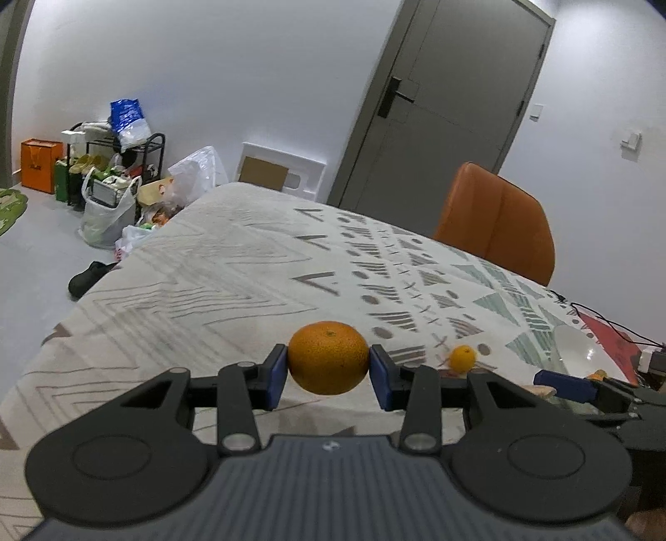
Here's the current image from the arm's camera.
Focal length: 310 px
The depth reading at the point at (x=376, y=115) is 1.47m.
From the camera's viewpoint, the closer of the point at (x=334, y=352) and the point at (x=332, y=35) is the point at (x=334, y=352).
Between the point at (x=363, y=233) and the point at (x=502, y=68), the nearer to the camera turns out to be the point at (x=363, y=233).
